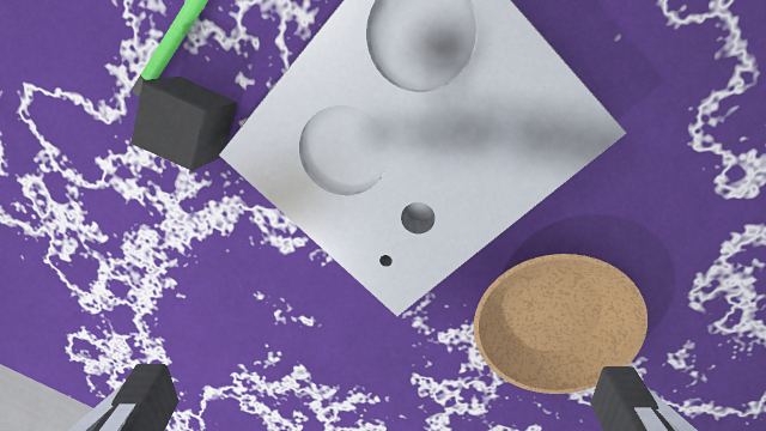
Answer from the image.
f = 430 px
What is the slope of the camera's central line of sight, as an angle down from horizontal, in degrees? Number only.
68
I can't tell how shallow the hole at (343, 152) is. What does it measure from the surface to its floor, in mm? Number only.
5
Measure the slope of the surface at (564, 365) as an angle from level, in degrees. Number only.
46
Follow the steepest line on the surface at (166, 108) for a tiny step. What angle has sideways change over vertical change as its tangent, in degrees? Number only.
90
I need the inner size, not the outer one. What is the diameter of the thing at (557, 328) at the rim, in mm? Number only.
93
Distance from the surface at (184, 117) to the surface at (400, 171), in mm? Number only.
116
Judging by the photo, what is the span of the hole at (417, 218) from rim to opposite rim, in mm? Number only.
19
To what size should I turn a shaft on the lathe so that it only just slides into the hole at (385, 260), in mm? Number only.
8
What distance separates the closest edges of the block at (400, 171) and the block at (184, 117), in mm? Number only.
7
